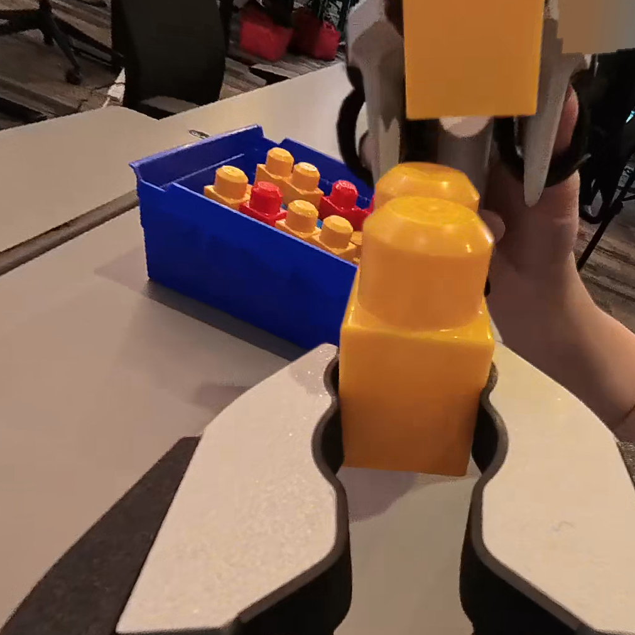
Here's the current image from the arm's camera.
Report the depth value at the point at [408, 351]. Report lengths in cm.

Depth: 10.3 centimeters.

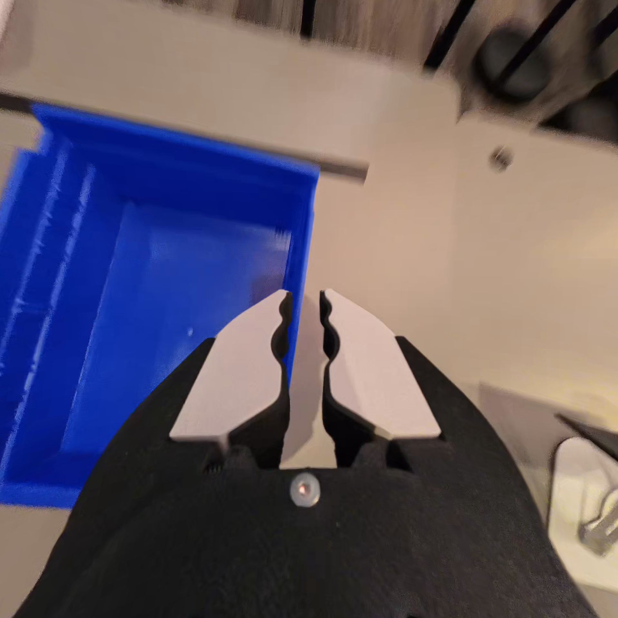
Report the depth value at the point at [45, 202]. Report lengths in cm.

Depth: 20.1 centimeters.

